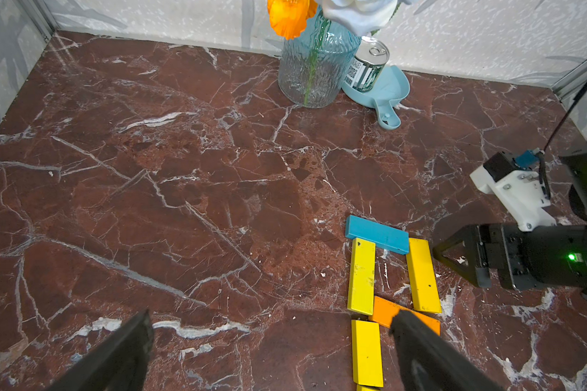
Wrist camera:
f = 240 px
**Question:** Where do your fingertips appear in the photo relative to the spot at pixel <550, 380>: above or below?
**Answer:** In the photo, the fingertips are above the spot at pixel <550, 380>.

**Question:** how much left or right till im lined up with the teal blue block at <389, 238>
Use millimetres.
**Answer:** I'd say 170 millimetres to the right.

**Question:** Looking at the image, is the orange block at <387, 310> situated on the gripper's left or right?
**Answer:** Right, no doubt.

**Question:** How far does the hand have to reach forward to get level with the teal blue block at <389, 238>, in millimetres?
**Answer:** 216 millimetres more.

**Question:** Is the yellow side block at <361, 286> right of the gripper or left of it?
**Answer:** Pretty sure it's right.

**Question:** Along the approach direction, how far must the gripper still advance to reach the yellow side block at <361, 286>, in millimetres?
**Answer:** Looks like 163 millimetres.

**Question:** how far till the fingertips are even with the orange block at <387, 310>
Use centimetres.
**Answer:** 14.4 centimetres forward.

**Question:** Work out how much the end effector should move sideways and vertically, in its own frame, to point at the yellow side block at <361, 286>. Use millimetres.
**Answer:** Shift 116 millimetres to the right and 161 millimetres down.

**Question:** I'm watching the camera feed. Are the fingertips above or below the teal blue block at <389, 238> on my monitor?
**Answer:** The fingertips appear below the teal blue block at <389, 238> in the image.

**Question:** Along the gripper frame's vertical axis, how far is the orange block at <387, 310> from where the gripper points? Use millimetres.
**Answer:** For the arm to point straight at the orange block at <387, 310>, its up/down shift in the gripper's own frame is 180 millimetres down.

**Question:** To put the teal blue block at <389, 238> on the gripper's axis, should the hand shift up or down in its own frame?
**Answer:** For pointing at the teal blue block at <389, 238>, the required vertical shift in the tool frame is down.

